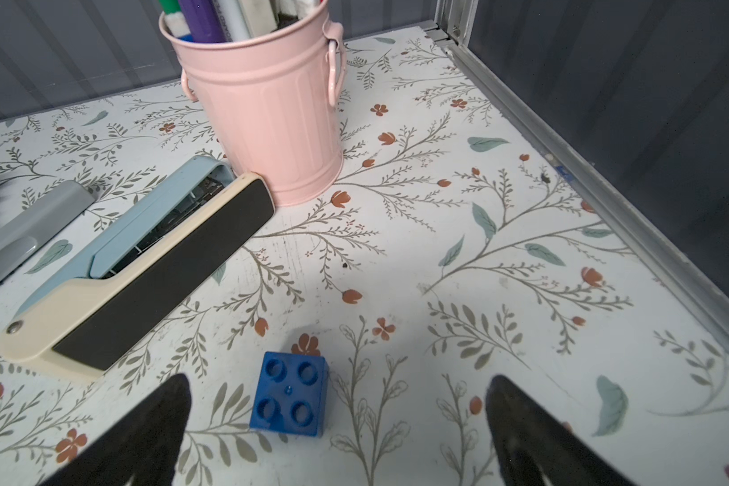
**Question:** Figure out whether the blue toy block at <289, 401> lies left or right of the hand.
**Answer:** left

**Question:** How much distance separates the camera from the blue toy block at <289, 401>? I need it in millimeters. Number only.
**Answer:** 138

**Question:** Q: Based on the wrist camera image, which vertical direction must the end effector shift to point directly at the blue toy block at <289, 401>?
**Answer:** down

